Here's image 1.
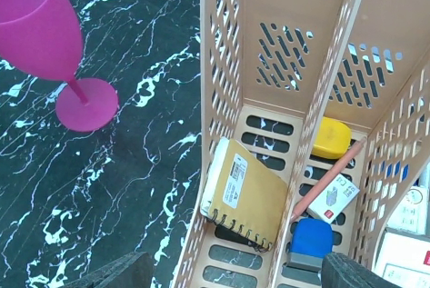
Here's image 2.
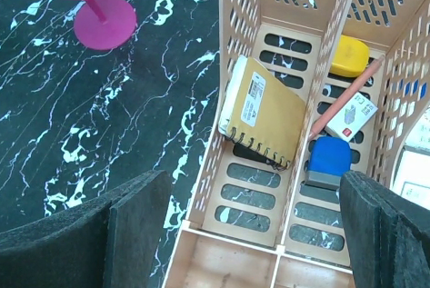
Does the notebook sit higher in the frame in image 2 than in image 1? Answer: yes
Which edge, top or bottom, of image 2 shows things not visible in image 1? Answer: bottom
